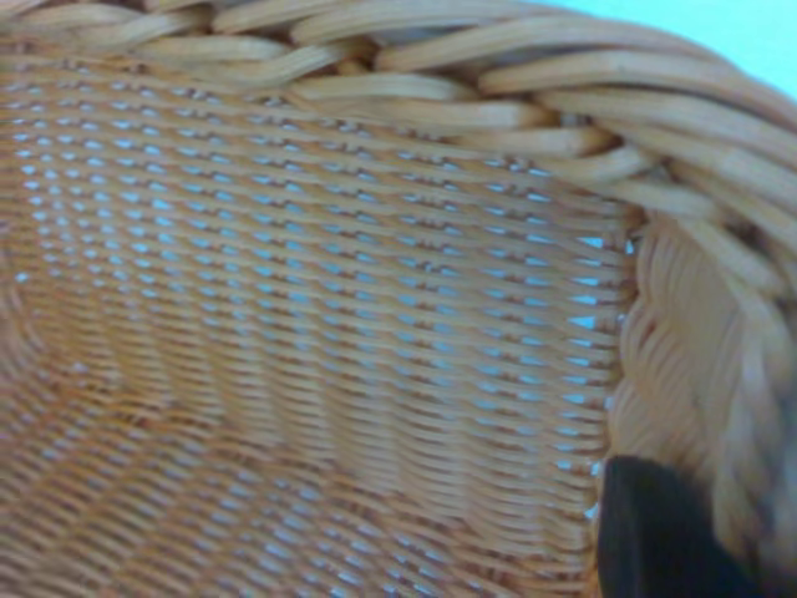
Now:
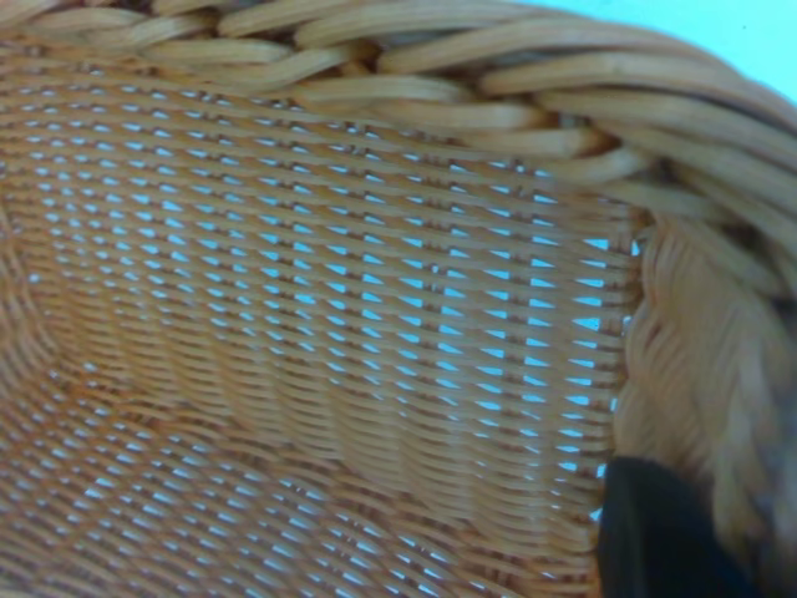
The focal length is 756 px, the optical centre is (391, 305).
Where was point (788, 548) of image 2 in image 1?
on the gripper
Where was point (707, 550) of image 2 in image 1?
on the gripper
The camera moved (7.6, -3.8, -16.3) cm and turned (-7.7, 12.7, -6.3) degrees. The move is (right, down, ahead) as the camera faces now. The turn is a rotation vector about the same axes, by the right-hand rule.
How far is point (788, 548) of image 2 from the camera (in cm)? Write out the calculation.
Match in image 1: it moves with the camera, so can't triangulate
Estimated depth: about 10.6 cm
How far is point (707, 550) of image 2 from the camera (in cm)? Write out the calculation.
Match in image 1: it moves with the camera, so can't triangulate
Estimated depth: about 9.5 cm
